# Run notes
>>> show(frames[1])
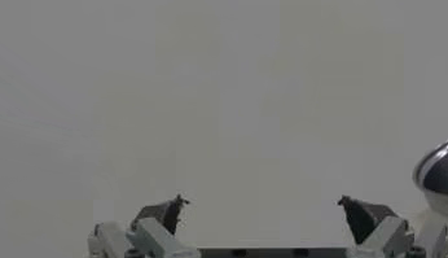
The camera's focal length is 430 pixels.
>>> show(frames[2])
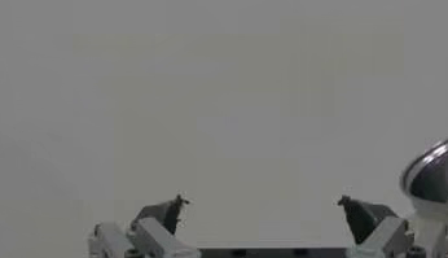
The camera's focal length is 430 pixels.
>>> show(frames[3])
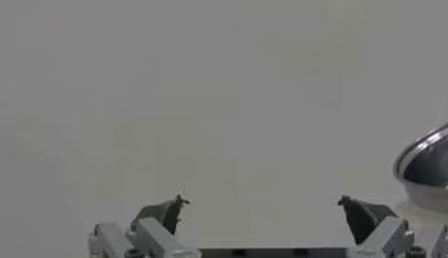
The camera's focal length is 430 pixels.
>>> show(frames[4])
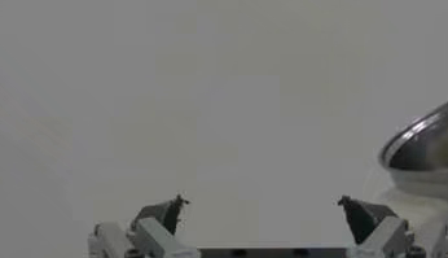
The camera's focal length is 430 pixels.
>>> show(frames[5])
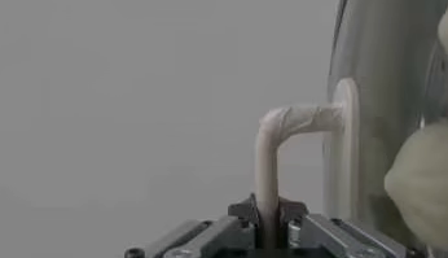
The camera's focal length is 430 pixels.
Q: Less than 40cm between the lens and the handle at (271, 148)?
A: yes
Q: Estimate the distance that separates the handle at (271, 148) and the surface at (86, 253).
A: roughly 33.0cm
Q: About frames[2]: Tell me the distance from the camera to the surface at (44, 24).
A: roughly 60.9cm
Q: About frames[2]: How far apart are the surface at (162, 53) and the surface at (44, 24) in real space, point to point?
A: roughly 17.4cm
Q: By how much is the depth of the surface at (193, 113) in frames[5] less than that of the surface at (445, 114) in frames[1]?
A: 14.3cm
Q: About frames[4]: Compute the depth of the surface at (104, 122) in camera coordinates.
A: roughly 61.4cm
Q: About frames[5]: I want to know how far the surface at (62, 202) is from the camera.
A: roughly 45.6cm
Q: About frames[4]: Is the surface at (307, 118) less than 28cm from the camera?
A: no
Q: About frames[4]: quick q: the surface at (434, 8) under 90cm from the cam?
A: yes
